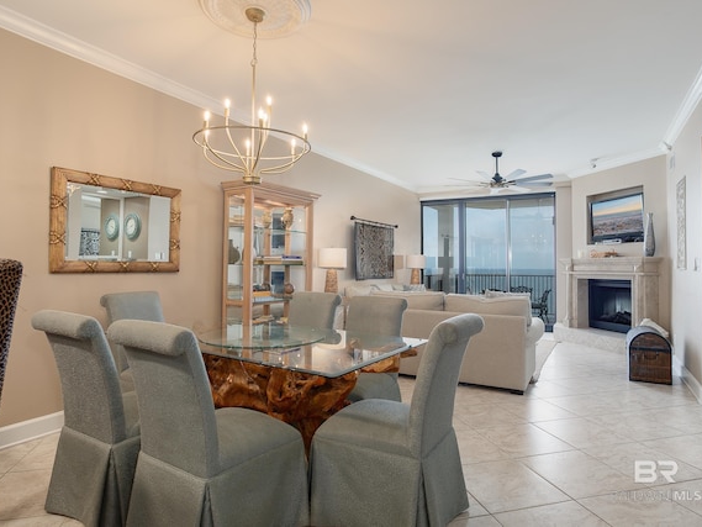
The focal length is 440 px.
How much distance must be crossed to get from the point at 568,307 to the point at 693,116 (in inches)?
137

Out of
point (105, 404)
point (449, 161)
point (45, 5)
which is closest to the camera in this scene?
point (105, 404)

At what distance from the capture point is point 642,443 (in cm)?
296

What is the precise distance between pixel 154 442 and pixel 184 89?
3067mm

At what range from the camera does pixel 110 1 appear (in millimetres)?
2577

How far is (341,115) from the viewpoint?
446 centimetres

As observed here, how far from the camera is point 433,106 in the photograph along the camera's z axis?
167 inches

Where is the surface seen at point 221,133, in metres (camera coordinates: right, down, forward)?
(-1.22, -1.22, 4.15)

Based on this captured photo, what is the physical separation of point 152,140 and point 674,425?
4.53 metres

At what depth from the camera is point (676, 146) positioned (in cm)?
501

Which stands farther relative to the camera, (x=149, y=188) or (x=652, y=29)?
(x=149, y=188)

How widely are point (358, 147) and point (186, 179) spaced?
2.46 meters

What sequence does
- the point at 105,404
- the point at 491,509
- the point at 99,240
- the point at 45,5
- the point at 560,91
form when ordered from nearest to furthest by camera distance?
the point at 105,404
the point at 491,509
the point at 45,5
the point at 99,240
the point at 560,91

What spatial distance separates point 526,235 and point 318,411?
681cm

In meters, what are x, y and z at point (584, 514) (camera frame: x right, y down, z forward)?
(1.10, 1.18, 2.12)

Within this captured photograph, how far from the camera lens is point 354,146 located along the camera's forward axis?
18.3 ft

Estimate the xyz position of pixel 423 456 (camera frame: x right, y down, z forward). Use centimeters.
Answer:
(29, 77, 178)

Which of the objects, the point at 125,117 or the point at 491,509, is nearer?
the point at 491,509

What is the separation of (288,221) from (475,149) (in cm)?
273

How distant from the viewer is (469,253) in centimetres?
860

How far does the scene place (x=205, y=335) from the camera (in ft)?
8.93

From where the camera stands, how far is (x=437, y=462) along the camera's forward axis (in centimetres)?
188

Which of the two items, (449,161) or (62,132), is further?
(449,161)
